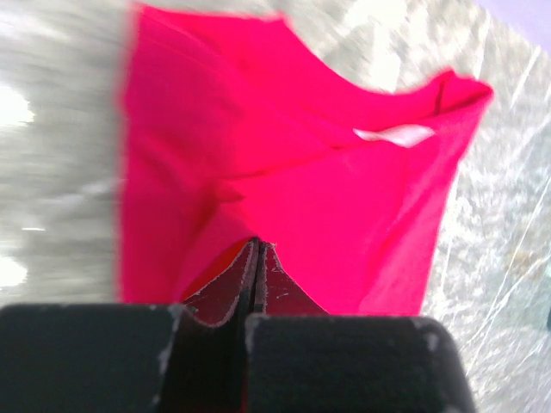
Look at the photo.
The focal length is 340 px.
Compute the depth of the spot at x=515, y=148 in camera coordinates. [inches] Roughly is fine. around 13 in
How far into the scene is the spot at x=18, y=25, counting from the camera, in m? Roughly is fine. around 0.13 m
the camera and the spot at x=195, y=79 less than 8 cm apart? no
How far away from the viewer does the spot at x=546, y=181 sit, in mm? around 393 mm
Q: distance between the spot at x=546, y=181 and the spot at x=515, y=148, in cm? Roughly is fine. around 10 cm
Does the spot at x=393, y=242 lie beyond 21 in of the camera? no
